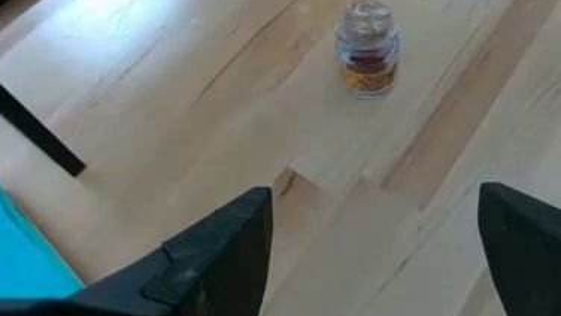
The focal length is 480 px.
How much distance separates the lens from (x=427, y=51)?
340 millimetres

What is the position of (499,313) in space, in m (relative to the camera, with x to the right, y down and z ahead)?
(0.116, 0.082, 0.251)

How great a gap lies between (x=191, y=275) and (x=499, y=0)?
0.363 meters

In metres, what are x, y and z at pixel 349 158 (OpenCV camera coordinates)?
(0.045, 0.000, 0.310)

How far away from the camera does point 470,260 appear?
0.874ft

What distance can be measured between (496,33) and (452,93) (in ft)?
0.213

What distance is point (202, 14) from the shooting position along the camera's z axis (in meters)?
0.397

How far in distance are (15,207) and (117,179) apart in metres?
0.061

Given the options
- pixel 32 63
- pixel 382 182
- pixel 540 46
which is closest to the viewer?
pixel 382 182

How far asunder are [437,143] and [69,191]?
9.64 inches

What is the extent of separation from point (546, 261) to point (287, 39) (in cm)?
31.5

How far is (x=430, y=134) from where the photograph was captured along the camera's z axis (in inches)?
12.12

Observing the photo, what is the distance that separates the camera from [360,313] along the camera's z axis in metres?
0.265

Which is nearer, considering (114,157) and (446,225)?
(446,225)

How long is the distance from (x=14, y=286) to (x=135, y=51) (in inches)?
7.39

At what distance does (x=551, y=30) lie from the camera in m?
0.329

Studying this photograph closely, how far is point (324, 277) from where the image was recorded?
10.93 inches

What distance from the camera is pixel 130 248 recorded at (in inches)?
12.14

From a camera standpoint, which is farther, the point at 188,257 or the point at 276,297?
the point at 276,297

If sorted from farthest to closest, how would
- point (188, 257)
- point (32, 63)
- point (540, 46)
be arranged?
point (32, 63) > point (540, 46) > point (188, 257)

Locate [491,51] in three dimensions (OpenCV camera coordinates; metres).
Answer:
(0.152, -0.076, 0.330)

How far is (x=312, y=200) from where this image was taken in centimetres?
30.1

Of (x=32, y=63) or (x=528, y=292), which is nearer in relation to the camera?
(x=528, y=292)
